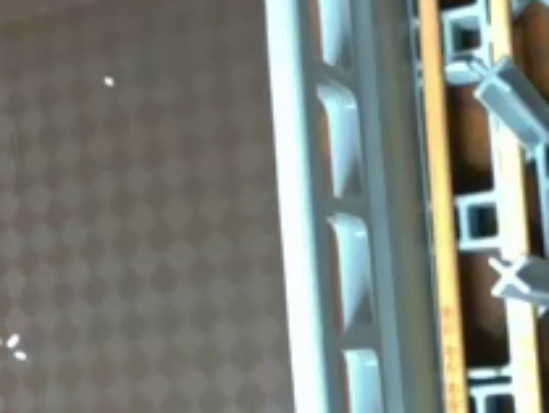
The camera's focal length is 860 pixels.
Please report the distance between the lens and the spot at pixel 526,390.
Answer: 27.0cm
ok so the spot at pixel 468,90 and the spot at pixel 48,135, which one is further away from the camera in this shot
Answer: the spot at pixel 48,135
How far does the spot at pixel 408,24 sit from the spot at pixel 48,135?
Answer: 17.9cm
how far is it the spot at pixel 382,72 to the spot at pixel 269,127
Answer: 7.4cm
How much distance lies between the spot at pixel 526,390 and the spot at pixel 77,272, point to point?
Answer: 20.7cm
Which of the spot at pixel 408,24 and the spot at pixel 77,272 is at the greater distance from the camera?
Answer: the spot at pixel 77,272
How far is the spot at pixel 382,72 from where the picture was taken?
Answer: 29.1cm
